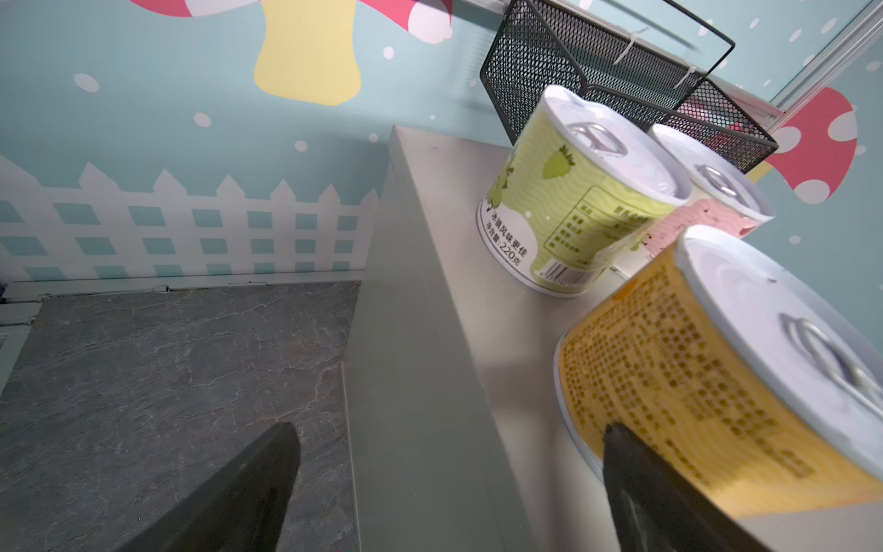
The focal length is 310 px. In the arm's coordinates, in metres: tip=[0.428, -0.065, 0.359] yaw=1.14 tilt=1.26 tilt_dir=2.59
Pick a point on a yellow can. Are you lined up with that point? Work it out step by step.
Yellow can: at (707, 382)
Going straight down, the gripper lands at: (445, 444)
Offset right in the image ~ 0.054 m
Offset up in the image ~ 0.005 m
Image right, in the arm's axes = (cos(yaw), sin(yaw)) = (cos(1.14), sin(1.14)) = (0.418, 0.909)
Image up, in the arm's axes = (-sin(yaw), cos(yaw)) = (-0.909, 0.418)
Move = offset right * image right + offset up * image up = 0.054 * (0.418, 0.909) + 0.005 * (-0.909, 0.418) = (0.018, 0.051) m
Target = tip + move = (0.428, -0.065) + (0.018, 0.051) = (0.446, -0.014) m
Distance to move = sqrt(0.018**2 + 0.051**2) = 0.054 m
Lined up (within 0.02 m)? 0.054 >= 0.02, so no
